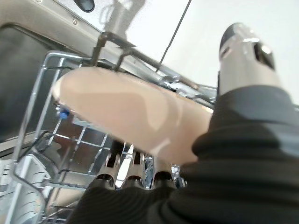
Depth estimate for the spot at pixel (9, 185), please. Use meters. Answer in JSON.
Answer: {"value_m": 0.209}
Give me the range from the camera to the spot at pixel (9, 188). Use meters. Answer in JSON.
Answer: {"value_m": 0.209}
